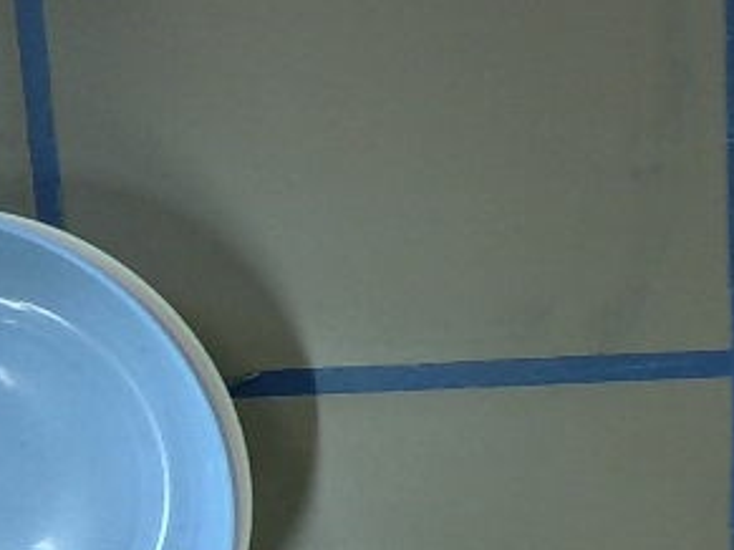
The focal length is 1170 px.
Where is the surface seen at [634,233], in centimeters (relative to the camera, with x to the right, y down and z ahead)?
(9.3, -1.5, 40.4)

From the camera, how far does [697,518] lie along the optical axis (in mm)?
413

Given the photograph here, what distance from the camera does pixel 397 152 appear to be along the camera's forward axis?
414mm

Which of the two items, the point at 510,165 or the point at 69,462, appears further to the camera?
the point at 69,462

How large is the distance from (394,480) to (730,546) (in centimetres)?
12.5

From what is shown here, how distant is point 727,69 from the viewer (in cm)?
39.3

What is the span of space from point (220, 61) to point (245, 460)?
0.139m

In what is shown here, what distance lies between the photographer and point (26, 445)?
0.441 meters

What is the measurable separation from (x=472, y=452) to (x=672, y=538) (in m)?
0.079

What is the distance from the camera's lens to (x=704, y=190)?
1.309ft

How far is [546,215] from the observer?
1.341 feet

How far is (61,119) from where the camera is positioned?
43.2 centimetres

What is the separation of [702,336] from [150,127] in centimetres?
20.8

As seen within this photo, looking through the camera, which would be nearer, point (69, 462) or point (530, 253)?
point (530, 253)

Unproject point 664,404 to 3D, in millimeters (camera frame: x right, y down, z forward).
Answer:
(106, 46, 410)

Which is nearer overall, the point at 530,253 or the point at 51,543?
the point at 530,253

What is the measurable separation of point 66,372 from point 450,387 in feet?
0.452

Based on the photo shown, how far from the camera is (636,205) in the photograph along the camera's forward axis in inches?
15.88

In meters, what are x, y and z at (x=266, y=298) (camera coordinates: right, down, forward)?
(-0.036, 0.009, 0.428)

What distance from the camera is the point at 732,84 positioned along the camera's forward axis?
393 mm

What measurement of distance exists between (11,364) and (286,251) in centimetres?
10.8
